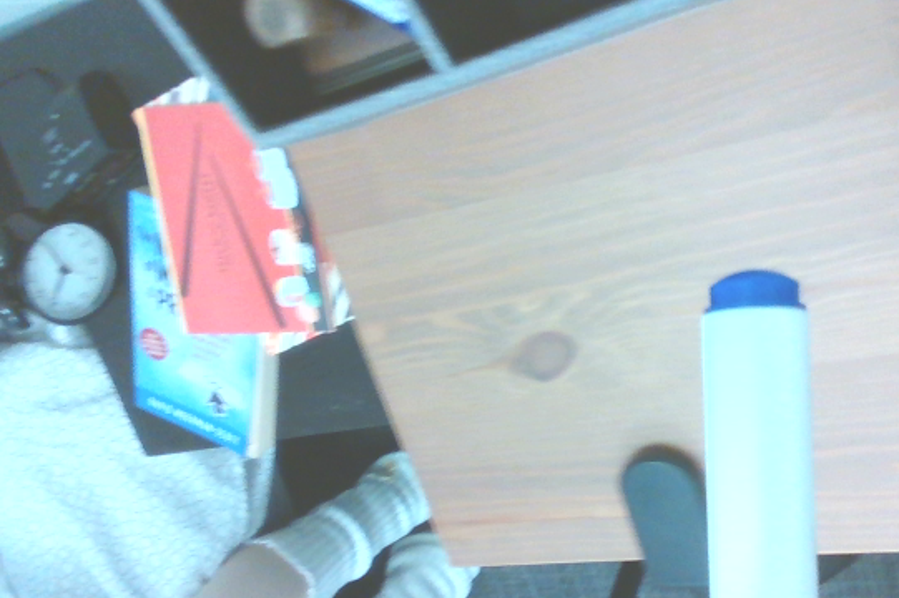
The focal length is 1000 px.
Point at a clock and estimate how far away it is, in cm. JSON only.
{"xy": [58, 271], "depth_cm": 82.7}
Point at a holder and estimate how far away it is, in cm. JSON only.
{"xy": [501, 65], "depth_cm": 34.9}
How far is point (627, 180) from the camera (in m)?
0.388
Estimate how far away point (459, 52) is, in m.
0.349
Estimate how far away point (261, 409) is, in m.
0.847
